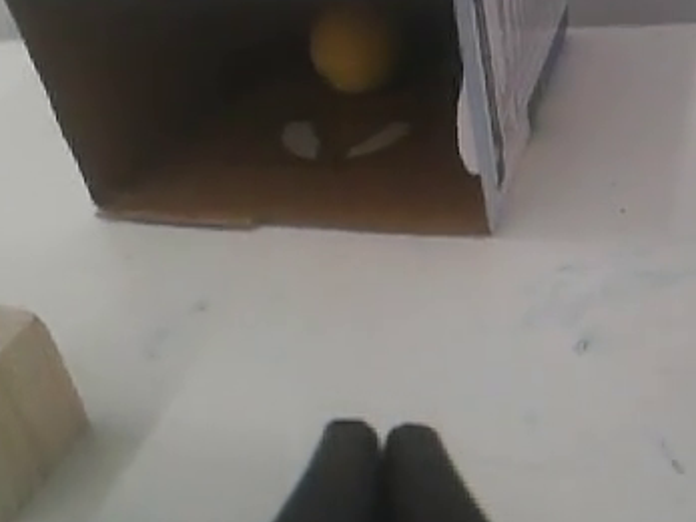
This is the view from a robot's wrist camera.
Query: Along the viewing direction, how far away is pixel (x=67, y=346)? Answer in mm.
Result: 490 mm
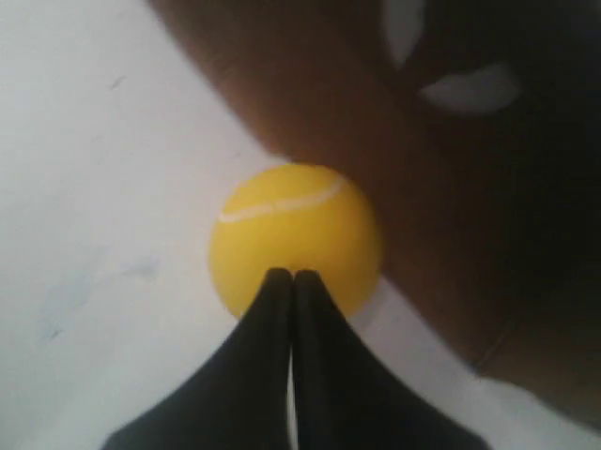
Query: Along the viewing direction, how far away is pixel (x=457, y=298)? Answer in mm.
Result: 187 mm
